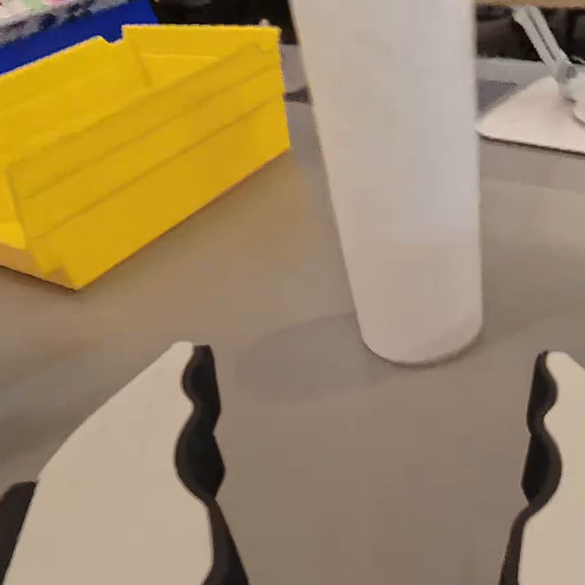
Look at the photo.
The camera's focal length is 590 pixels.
Checking: how far is pixel [336, 107] from my camera right now?
[A] 26.5 centimetres
[B] 40.3 centimetres
[A]
Checking: how far is pixel [501, 173] from my camera right now?
[A] 29.3 centimetres
[B] 17.5 centimetres
[C] 10.4 centimetres
[D] 49.0 centimetres
[D]
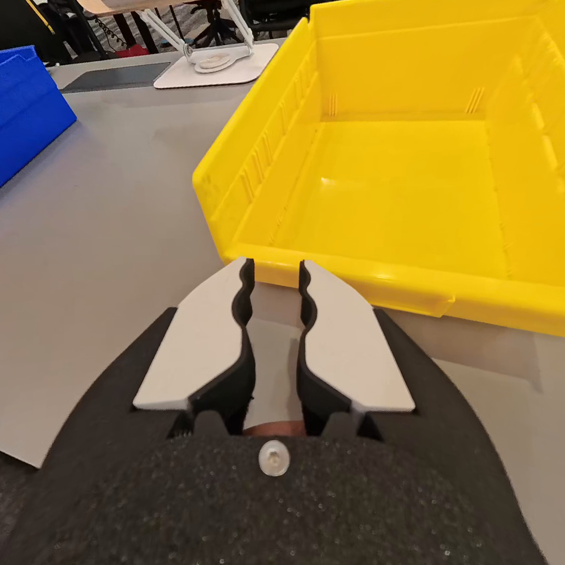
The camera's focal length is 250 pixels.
Checking: how far is pixel [102, 94] from my camera right now?
[A] 83.1 centimetres
[B] 52.1 centimetres
[B]
Checking: how far is pixel [0, 218] from my camera right now?
[A] 48.0 centimetres
[B] 22.9 centimetres
[C] 15.8 centimetres
[D] 33.2 centimetres
[D]
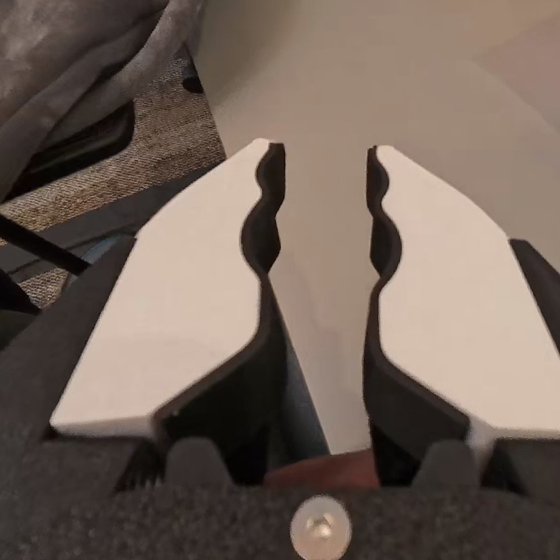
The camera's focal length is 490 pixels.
Checking: how far is pixel [476, 90] from my camera right now?
[A] 42.7 centimetres
[B] 76.1 centimetres
[C] 23.9 centimetres
[C]
Checking: how far is pixel [556, 259] from my camera right now?
[A] 35.4 centimetres
[B] 20.3 centimetres
[B]
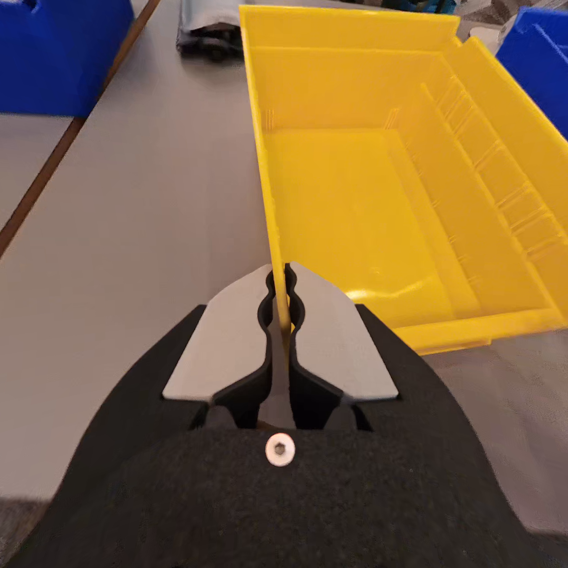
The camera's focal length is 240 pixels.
Checking: how far is pixel [165, 176] from my camera right now?
[A] 7.3 centimetres
[B] 3.8 centimetres
[C] 13.7 centimetres
[D] 25.8 centimetres
[D]
Checking: how far is pixel [20, 248] from my camera right now?
[A] 32.7 centimetres
[B] 14.0 centimetres
[C] 21.4 centimetres
[D] 9.1 centimetres
[C]
